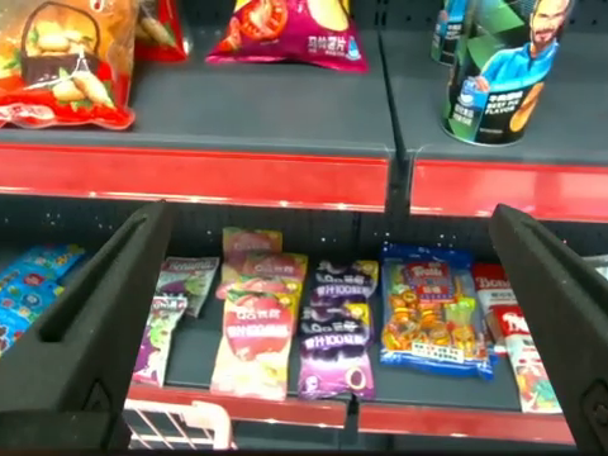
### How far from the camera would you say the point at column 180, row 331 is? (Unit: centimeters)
66.4 centimeters

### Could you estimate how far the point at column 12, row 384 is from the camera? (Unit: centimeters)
6.7 centimeters

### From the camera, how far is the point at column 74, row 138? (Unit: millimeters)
329 millimeters

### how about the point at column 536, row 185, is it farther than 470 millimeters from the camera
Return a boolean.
false

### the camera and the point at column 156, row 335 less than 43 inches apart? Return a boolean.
true

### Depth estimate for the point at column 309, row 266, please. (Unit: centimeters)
75.6 centimeters

